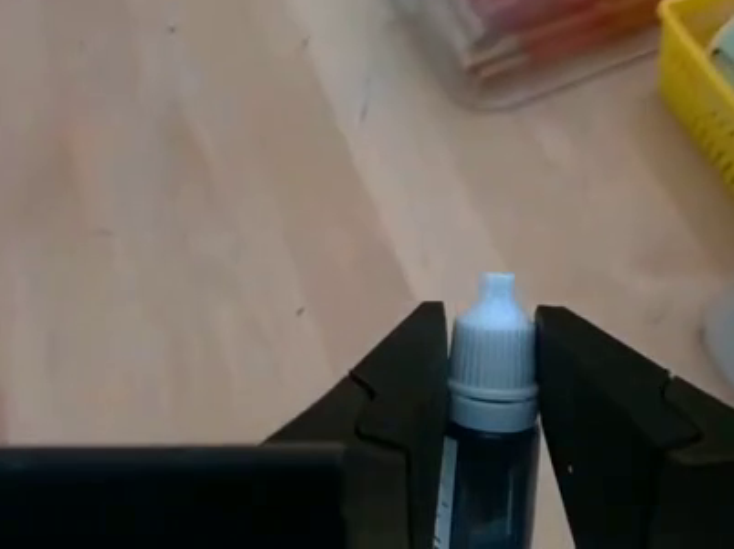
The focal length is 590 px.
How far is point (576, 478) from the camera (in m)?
0.083
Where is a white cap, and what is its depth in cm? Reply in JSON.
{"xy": [493, 340], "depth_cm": 9.8}
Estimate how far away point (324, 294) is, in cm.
28.3
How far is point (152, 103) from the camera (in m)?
0.332
